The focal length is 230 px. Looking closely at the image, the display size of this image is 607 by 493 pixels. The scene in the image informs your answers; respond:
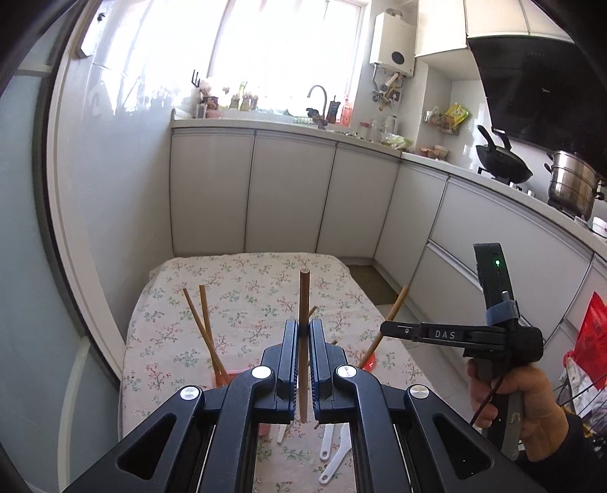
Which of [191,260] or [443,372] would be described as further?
[443,372]

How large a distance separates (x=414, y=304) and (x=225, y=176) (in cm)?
116.0

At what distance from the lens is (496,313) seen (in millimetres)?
146

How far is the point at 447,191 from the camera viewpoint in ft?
2.866

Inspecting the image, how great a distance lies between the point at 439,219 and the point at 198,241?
1.203 meters

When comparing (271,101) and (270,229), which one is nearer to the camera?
(270,229)

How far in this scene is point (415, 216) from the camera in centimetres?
109.8

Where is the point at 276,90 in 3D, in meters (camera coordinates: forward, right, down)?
(1.337, -0.204, -1.281)

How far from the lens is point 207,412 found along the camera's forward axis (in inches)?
2.45

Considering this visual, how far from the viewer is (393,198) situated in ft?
4.163

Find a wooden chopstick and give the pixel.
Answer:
(304,303)

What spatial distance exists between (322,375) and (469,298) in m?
0.967

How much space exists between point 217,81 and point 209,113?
0.331 metres

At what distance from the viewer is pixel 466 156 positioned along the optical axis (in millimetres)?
1215

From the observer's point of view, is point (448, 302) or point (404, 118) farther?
point (404, 118)

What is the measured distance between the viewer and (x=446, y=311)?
896 mm

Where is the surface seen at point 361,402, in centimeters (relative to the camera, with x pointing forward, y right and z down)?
(6.4, 1.8, 4.3)

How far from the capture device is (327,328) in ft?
1.780
